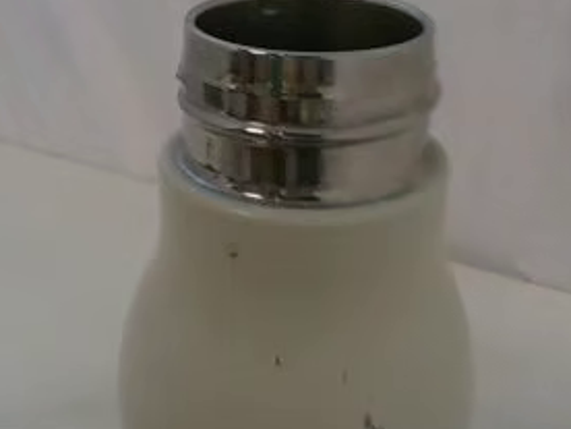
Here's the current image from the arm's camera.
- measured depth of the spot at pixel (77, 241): 0.535 m
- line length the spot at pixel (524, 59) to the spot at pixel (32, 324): 0.298 m
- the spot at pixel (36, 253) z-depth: 0.519 m
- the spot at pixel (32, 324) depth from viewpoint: 0.450 m
